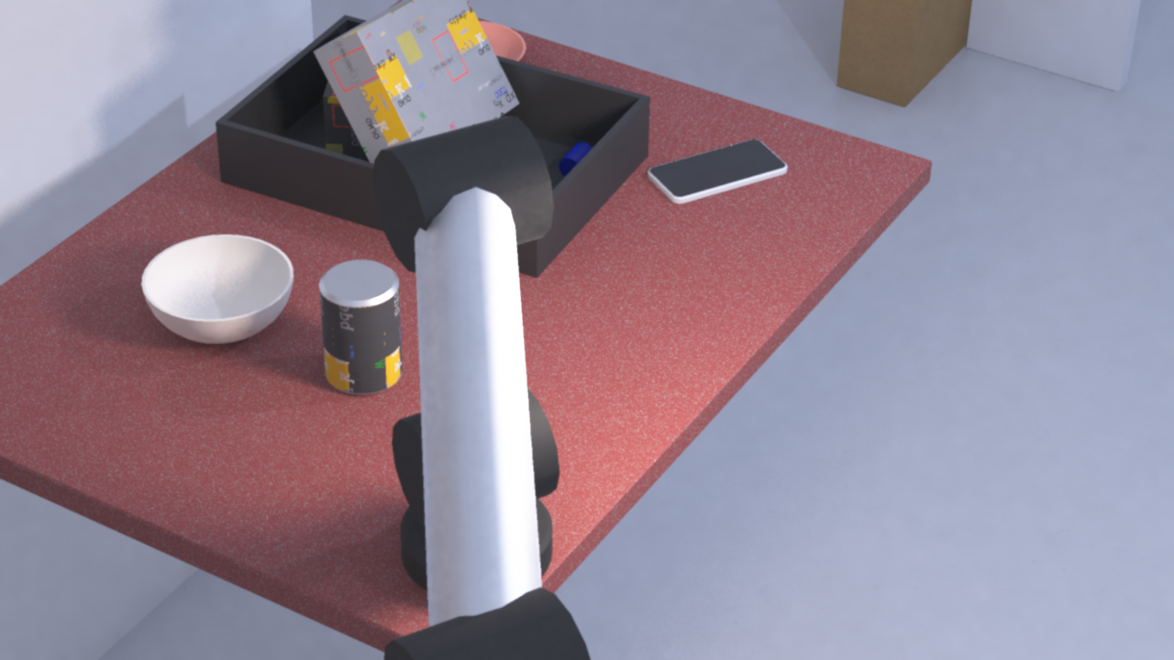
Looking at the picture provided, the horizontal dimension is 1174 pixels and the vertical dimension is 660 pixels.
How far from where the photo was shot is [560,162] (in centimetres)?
257.9

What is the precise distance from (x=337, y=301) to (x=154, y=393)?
8.16 inches

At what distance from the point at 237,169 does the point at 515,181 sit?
762 mm

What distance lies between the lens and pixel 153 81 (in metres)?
2.794

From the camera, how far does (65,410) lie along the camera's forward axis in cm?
226.3

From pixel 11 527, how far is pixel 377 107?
0.741 meters

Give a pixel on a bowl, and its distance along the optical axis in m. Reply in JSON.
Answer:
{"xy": [218, 287], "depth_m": 2.408}

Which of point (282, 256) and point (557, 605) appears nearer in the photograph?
point (557, 605)

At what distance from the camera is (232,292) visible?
240.7cm

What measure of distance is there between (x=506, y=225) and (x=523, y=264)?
1.948 ft

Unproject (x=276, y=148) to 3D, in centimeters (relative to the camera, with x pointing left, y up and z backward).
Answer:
(32.2, 18.9, -251.4)

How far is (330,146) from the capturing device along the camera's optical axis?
8.542 feet

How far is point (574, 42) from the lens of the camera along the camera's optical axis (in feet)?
14.321

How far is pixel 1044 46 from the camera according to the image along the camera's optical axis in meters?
4.275

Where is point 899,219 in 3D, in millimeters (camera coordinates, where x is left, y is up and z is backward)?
(-505, 179, -3917)

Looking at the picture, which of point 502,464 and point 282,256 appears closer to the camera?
point 502,464

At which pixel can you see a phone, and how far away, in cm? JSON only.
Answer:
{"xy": [716, 170], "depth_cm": 259.5}

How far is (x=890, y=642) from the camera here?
3.128 meters

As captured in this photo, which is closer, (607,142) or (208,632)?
(607,142)
